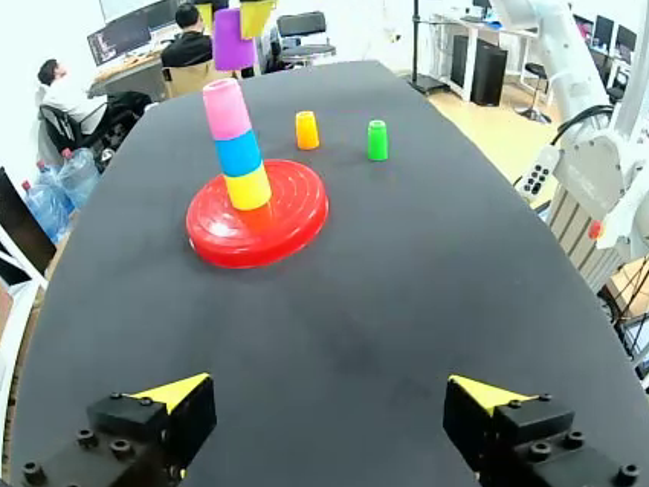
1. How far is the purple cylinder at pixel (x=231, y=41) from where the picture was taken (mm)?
around 215 millimetres
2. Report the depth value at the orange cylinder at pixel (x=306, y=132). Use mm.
around 462 millimetres
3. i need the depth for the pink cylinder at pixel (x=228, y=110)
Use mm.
around 277 millimetres
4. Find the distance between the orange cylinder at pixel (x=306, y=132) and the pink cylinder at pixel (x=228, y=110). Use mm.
around 200 millimetres
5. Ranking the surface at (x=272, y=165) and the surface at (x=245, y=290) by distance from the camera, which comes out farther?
the surface at (x=272, y=165)
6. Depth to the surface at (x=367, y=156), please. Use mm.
around 452 millimetres
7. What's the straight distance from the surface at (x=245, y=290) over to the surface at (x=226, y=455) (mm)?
around 157 millimetres
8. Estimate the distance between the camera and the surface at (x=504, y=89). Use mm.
around 2241 millimetres
